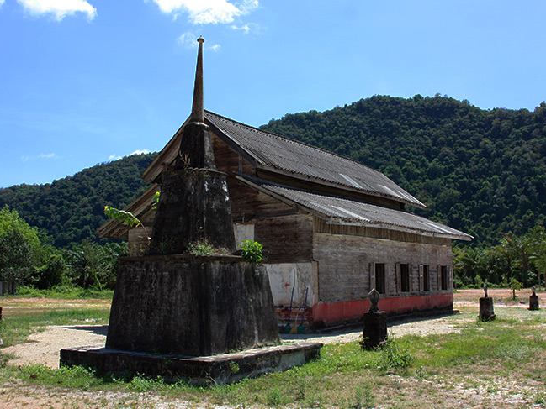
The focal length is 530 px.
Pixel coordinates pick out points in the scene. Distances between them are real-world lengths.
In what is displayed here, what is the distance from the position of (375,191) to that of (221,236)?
15.4 m

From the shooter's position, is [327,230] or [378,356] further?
[327,230]

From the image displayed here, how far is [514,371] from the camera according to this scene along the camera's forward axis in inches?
332

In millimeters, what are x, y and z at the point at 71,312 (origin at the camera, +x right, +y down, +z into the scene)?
(-9005, 4839, 23403)

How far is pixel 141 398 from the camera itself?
690 centimetres

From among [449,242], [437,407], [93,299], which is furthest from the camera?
[93,299]

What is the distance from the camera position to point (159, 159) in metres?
20.0

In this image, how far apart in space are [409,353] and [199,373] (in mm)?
4014

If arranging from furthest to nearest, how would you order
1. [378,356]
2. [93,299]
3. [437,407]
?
[93,299] > [378,356] > [437,407]

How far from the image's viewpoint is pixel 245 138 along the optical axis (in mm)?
19702

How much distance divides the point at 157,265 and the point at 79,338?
7.32 metres

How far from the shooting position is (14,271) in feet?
142

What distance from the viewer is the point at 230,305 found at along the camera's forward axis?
8.52 metres

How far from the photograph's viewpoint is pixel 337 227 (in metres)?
17.0

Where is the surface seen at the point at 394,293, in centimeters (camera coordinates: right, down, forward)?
(458, 337, 2008)

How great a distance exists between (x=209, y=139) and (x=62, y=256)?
46318mm

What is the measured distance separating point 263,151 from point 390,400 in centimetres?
1332

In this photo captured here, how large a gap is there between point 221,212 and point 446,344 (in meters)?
5.92

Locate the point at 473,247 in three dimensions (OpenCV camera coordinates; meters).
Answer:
(27.11, 5.81, 72.18)

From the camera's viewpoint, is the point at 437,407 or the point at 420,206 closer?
the point at 437,407

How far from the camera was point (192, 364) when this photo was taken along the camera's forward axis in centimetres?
751

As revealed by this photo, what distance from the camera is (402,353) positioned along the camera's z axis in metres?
9.16

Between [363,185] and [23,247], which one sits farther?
[23,247]
